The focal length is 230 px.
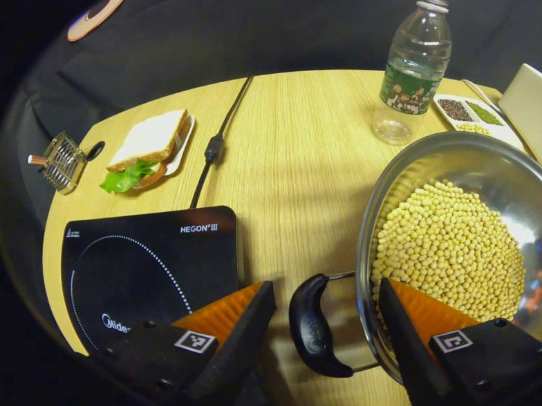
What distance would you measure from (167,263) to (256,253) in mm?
80

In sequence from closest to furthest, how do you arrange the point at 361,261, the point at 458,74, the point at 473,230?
1. the point at 361,261
2. the point at 473,230
3. the point at 458,74

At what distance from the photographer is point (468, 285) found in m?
0.120

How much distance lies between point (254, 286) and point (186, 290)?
52 mm

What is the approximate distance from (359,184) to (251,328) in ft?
0.598

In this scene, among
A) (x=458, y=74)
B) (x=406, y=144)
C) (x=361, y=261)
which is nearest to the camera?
(x=361, y=261)

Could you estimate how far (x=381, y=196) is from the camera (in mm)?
126

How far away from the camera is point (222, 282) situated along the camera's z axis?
0.141 m

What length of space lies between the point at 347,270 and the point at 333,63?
452mm

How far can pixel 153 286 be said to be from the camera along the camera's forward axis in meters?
0.145

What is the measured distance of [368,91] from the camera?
29.8 centimetres

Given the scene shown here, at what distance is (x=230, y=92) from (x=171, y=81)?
21.1 cm

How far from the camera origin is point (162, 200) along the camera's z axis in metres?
0.245

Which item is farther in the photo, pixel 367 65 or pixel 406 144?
pixel 367 65

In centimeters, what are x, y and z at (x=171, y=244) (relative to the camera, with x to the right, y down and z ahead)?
(-8.1, 3.7, 16.1)

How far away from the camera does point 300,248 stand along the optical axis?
189mm

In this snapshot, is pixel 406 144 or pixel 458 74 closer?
pixel 406 144

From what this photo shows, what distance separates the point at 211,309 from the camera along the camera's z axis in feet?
0.352

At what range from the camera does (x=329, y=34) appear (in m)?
0.303

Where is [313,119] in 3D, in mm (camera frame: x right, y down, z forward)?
(53, -130, 273)

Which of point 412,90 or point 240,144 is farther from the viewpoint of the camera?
point 240,144

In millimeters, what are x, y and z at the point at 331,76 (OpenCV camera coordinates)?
(99, -268, 335)

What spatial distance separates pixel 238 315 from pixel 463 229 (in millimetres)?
208
